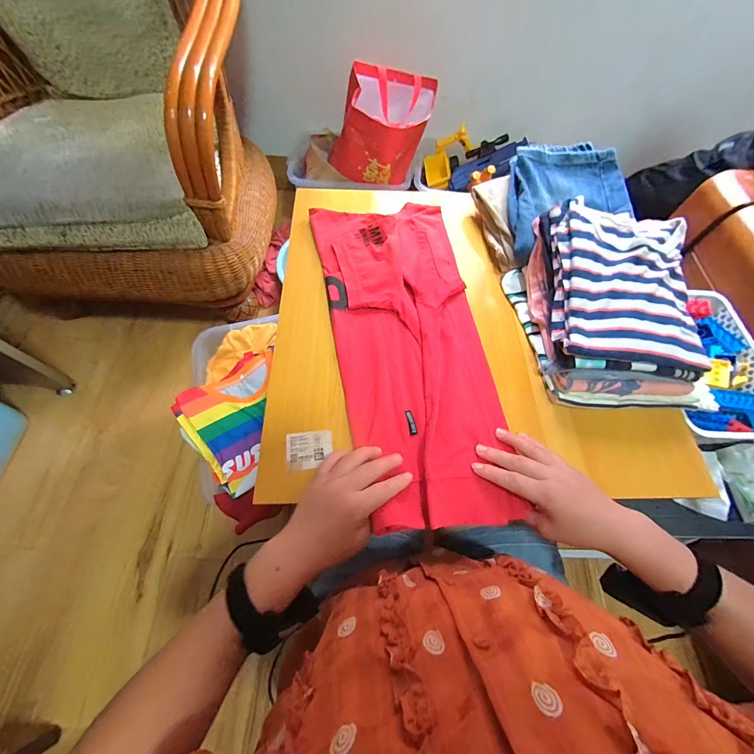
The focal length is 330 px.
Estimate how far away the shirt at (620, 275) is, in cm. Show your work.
Endpoints: (553, 210), (707, 369)
Real size ≈ 31.8 cm
Size in pixels = √((707 - 553)² + (369 - 210)²) = 221 px
Depth = focal length × real size / size in pixels = 330 × 31.8 / 221 = 47.5 cm
